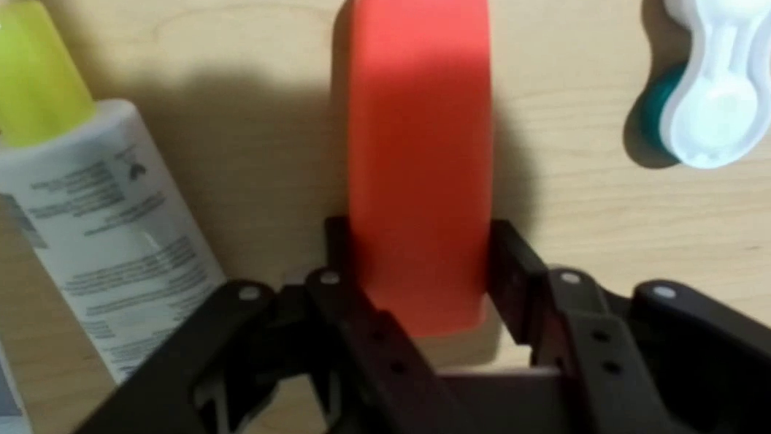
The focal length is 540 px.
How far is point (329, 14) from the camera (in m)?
0.144
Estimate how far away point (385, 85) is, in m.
0.137
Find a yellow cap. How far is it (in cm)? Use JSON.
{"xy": [25, 75], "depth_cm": 12.2}
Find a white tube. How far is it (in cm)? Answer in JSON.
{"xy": [106, 242], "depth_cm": 13.9}
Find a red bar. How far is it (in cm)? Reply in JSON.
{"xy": [420, 126], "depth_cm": 14.1}
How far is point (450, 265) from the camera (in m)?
0.153
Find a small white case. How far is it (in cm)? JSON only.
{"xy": [722, 57], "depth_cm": 14.1}
